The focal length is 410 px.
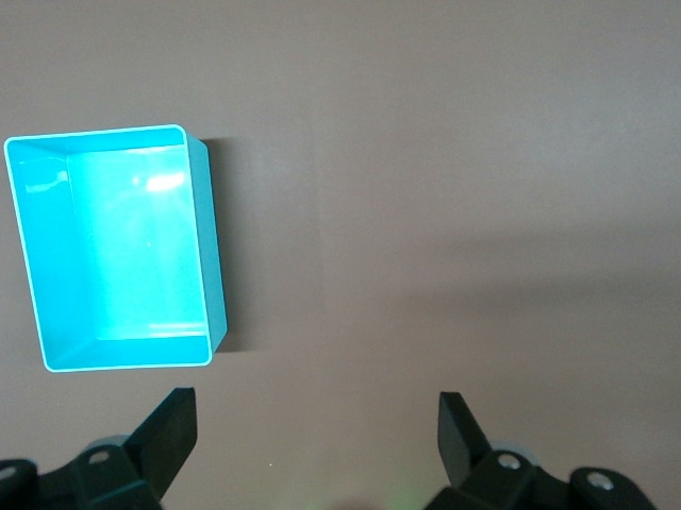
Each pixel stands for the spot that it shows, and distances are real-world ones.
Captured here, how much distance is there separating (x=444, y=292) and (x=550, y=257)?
16.9 centimetres

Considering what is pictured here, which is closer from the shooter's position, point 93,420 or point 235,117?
point 235,117

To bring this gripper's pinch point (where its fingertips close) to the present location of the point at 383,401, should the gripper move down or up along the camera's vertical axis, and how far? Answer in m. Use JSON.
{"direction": "down", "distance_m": 0.168}

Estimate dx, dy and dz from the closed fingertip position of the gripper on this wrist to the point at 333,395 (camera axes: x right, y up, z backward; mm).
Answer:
(-6, -160, -506)

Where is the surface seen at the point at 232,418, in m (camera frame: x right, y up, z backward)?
(-0.185, -0.264, -0.682)

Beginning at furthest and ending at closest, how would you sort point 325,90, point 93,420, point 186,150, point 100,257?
point 93,420, point 100,257, point 325,90, point 186,150

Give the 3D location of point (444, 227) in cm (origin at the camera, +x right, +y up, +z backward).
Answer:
(15.2, 4.8, -62.4)

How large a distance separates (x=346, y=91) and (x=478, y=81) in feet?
0.624

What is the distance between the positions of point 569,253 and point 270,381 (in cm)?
51.0

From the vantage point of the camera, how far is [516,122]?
597 mm

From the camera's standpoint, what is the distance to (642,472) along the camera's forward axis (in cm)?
67.5

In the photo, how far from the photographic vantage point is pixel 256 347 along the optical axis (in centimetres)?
66.2

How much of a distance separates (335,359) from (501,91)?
474 mm

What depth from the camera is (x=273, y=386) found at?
671 mm

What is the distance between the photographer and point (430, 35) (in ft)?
1.909

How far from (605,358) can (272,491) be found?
0.590 meters

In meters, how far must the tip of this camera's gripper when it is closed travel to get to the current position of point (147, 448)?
0.067

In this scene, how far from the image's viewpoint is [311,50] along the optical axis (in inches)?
23.22

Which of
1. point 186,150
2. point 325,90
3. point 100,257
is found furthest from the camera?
point 100,257

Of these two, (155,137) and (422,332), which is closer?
(155,137)

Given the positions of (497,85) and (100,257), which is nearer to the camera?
(497,85)

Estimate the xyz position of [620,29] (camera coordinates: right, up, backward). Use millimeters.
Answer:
(388, 323, -574)

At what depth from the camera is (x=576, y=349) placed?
646 mm

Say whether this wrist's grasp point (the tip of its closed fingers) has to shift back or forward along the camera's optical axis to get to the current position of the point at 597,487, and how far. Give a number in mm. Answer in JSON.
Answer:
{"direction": "back", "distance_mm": 70}

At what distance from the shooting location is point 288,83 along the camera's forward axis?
0.598m

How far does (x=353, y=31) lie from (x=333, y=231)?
28.8 cm

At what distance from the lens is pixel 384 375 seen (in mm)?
663
